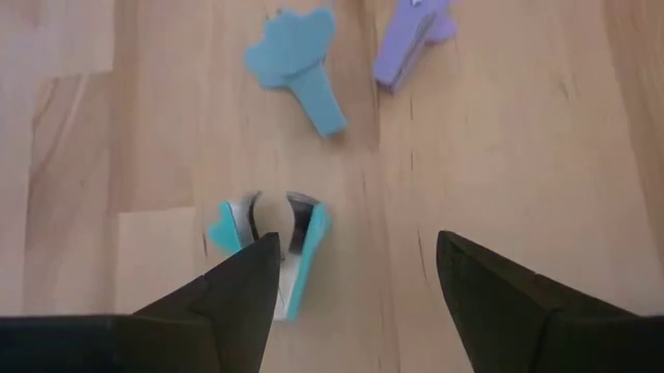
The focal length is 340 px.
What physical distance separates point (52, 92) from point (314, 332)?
19.0 cm

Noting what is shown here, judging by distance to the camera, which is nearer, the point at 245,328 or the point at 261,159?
the point at 245,328

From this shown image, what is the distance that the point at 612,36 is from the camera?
0.512ft

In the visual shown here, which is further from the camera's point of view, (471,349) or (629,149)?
(629,149)

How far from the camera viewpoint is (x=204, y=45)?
0.18m

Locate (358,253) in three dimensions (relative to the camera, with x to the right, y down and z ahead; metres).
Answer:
(0.013, 0.029, 0.153)

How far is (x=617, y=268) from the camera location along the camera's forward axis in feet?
0.46

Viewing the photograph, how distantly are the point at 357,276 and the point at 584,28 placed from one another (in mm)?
159

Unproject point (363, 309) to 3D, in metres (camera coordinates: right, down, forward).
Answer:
(0.015, 0.053, 0.148)

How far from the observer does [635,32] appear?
155 millimetres

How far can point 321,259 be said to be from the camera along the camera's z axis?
0.505ft

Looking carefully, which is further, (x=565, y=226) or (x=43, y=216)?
(x=43, y=216)

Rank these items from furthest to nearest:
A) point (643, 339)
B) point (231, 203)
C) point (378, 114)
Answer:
point (378, 114), point (231, 203), point (643, 339)

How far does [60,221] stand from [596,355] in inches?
8.44

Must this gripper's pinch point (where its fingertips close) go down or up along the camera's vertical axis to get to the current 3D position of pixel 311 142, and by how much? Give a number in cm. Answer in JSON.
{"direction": "up", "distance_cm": 4.1}

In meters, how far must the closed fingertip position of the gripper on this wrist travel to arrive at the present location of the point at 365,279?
0.05

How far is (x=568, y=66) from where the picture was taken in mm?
156

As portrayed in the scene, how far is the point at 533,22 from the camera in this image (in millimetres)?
161

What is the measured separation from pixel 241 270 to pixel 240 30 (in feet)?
0.48

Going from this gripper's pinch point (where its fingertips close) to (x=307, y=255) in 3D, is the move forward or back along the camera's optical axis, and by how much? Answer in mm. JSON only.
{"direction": "forward", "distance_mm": 32}

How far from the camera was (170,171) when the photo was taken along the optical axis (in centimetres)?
16.8

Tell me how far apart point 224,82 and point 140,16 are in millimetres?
67

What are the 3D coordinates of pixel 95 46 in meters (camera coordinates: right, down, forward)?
(-0.130, -0.080, 0.185)

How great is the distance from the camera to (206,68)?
17.6 centimetres

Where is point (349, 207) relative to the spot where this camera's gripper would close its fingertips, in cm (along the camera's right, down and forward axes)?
(-0.1, -1.0, 4.7)

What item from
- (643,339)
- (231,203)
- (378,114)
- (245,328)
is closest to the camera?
(643,339)
